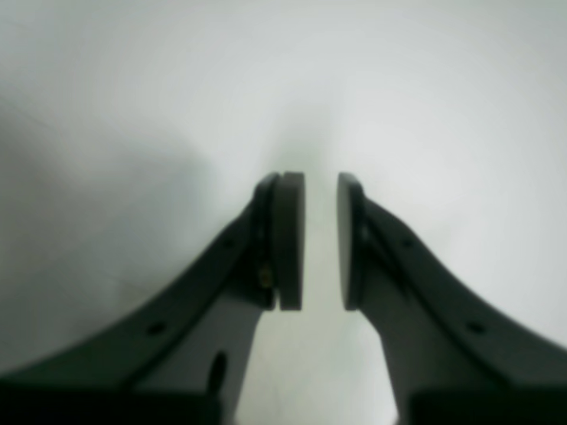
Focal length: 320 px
The spot at <362, 50> has a depth from the camera of 26.5 centimetres.
The depth gap between the spot at <296, 363> and the farther spot at <240, 29> is 5.3 centimetres.
The distance from the camera to the spot at <505, 39> comes out to 29.9 centimetres.
Of the two, the spot at <511, 96> and the spot at <35, 215>, the one nearest the camera is the spot at <35, 215>.
The spot at <33, 247> sits 19.4 centimetres from the camera.
Straight-line distance, the spot at <33, 247> to the spot at <35, 215>: 1.8 centimetres.
